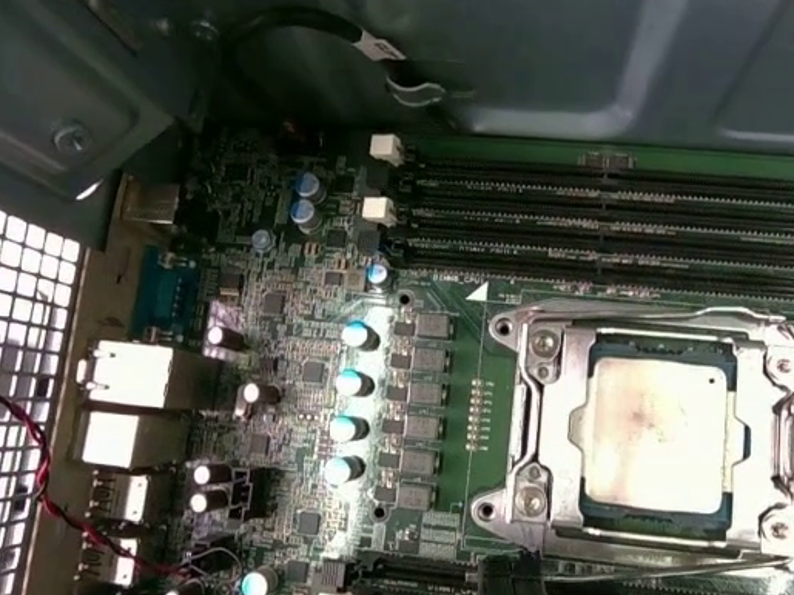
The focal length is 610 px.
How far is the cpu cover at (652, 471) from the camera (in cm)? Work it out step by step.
Real size ≈ 7.6 cm
Endpoints: (647, 571), (661, 309)
Size in the image = √((661 − 647)² + (571 − 309)²) = 262 px
Depth = focal length × real size / size in the image = 610 × 7.6 / 262 = 17.7 cm
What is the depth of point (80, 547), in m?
0.174
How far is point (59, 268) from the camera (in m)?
0.159
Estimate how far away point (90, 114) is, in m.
0.139
